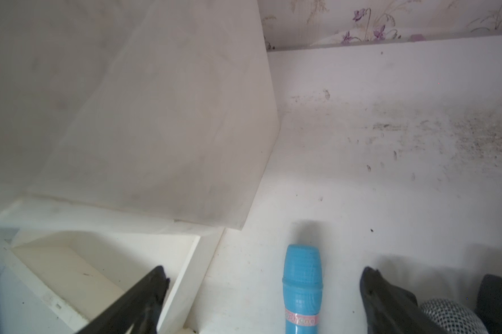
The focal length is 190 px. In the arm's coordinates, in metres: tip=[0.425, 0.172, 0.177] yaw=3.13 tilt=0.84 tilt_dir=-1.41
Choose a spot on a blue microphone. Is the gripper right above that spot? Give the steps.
Blue microphone: at (303, 284)
Going straight down, the gripper lands at: (283, 261)
Gap right in the image ≈ 0.021 m
Gap up in the image ≈ -0.020 m
Image right, in the arm's axes = (cos(yaw), sin(yaw)) = (cos(3.13), sin(3.13)) = (-1.000, 0.012)
Image up, in the arm's axes = (-sin(yaw), cos(yaw)) = (-0.012, -1.000)
Move = gap right × image right + gap up × image up = 0.021 × (-1.000, 0.012) + (-0.020) × (-0.012, -1.000) = (-0.021, 0.020) m
New position = tip + move = (0.425, 0.172) + (-0.021, 0.020) = (0.404, 0.192) m
Length of the move = √((-0.021)² + 0.020²) = 0.029 m
Lined up (within 0.02 m)? 0.029 ≥ 0.02, so no
